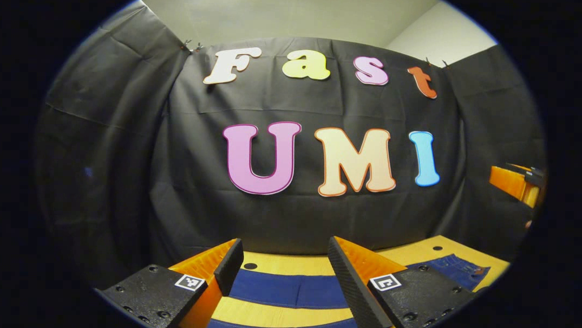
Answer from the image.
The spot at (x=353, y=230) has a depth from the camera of 0.707 meters.
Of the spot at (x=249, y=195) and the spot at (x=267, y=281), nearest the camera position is the spot at (x=267, y=281).
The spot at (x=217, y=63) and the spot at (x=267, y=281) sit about 1.128 meters from each other.
